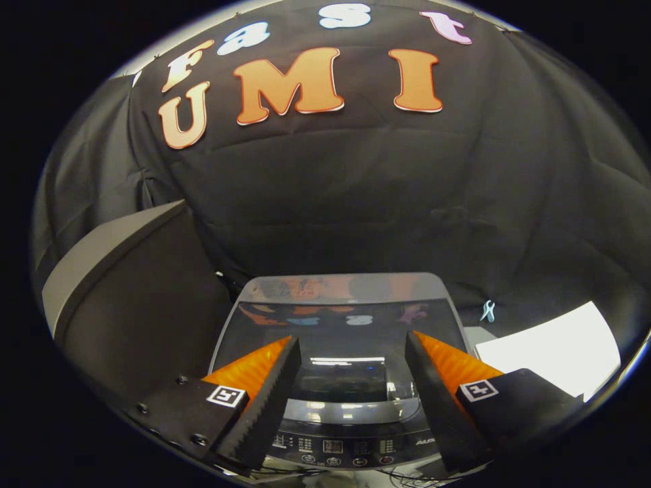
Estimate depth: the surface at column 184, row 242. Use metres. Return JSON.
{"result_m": 0.295}
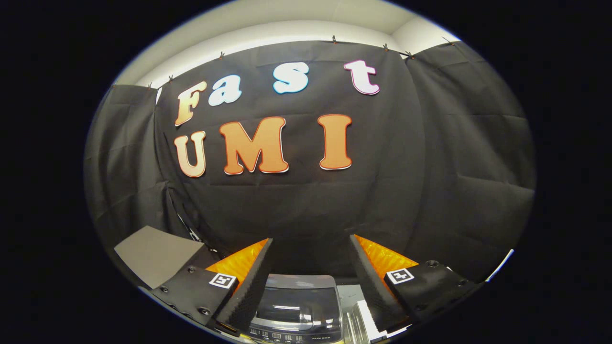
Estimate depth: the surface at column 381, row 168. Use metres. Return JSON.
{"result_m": 0.804}
